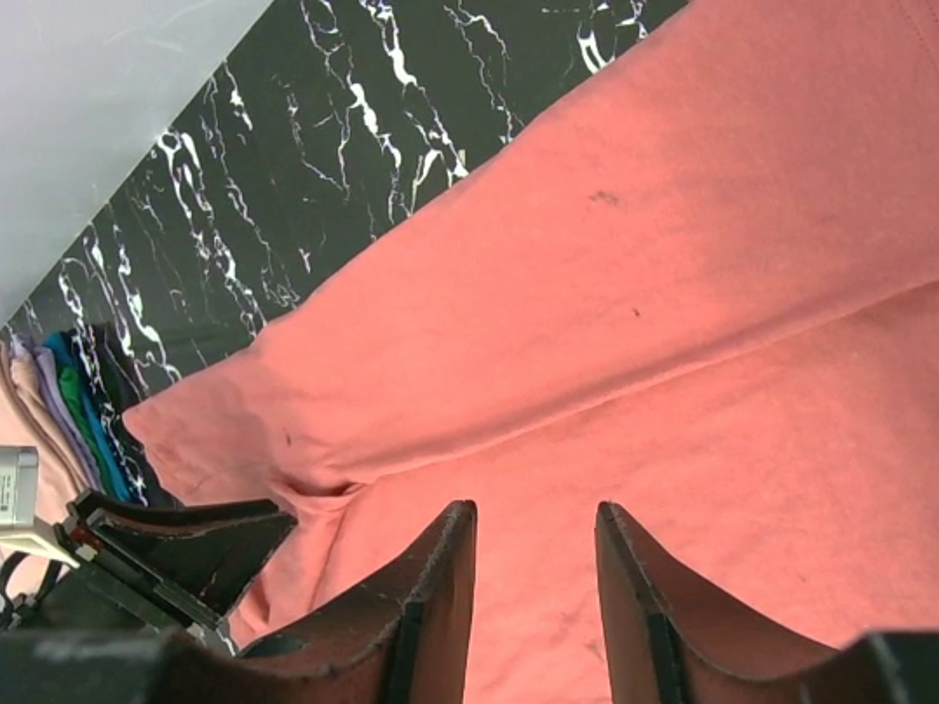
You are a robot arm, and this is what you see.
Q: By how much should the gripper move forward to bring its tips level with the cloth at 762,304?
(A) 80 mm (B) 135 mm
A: (B) 135 mm
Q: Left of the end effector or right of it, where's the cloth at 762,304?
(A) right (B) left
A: (A) right
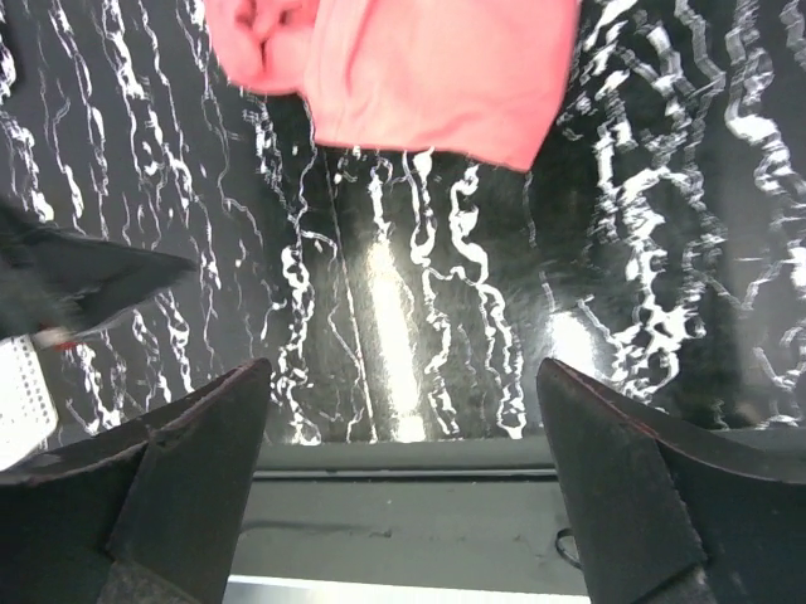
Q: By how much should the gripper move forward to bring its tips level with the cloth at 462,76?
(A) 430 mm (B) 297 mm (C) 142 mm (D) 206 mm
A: (B) 297 mm
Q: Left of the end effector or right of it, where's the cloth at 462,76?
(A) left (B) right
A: (B) right
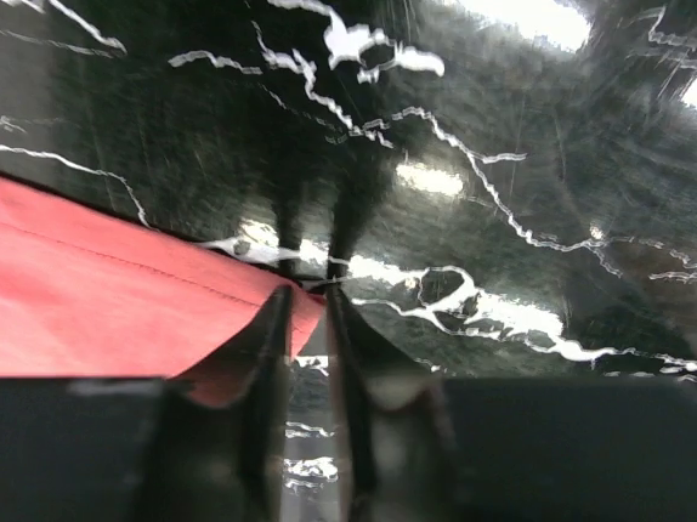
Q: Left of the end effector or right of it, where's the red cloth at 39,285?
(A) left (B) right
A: (A) left
